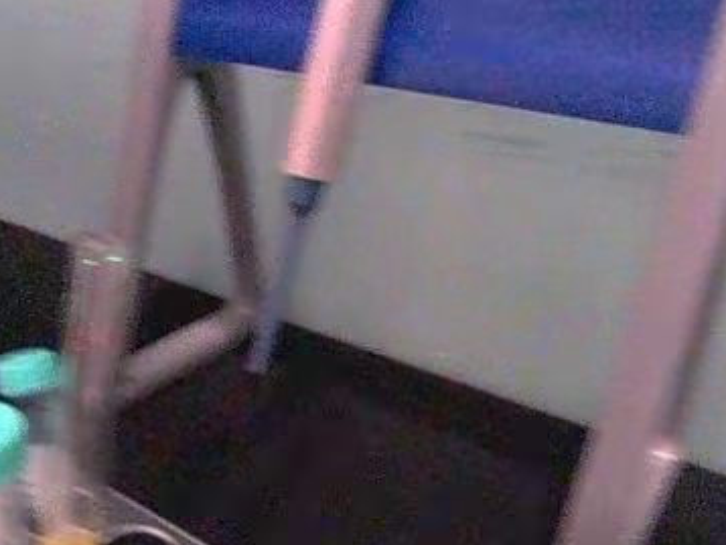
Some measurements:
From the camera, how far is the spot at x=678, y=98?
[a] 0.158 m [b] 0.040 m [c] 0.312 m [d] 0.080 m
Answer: [c]
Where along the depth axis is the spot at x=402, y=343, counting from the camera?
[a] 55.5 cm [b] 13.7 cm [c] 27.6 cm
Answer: [a]
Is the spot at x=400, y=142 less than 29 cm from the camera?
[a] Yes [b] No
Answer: [b]
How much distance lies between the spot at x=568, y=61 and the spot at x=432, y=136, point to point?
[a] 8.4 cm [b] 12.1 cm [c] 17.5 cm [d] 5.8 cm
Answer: [c]
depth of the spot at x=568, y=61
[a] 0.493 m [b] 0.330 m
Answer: [b]
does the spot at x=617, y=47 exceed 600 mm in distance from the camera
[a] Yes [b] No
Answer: [b]
